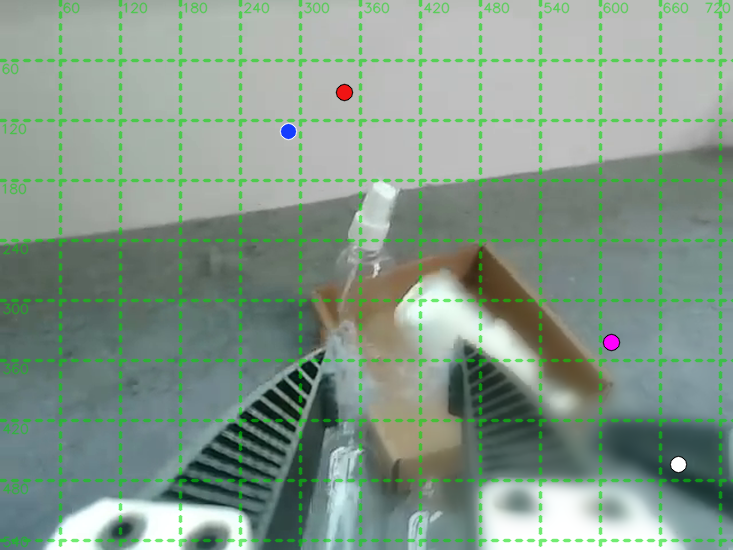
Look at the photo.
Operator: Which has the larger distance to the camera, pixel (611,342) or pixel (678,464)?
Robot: pixel (611,342)
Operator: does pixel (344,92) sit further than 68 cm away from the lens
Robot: No
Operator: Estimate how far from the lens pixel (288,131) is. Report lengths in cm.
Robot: 48.2
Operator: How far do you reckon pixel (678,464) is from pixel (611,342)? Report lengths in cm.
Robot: 24.0
